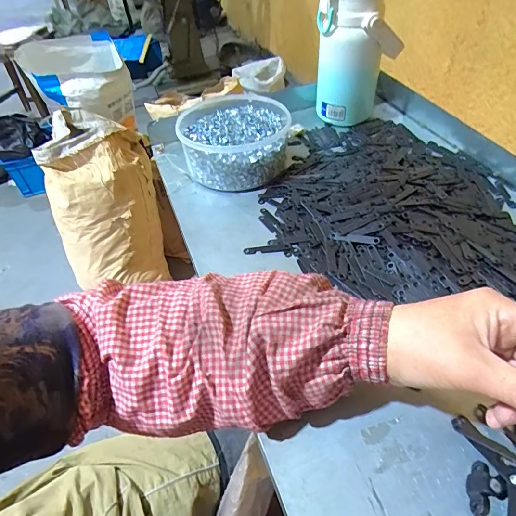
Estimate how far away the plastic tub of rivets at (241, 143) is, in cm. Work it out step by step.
Edges: (175, 131), (290, 131)
Actual size ≈ 16.3 cm
Apparent size = 290 - 175 = 115 px
Focal length ≈ 380 px
Distance from the camera = focal length · actual size / apparent size = 380 · 16.3 / 115 = 53.9 cm
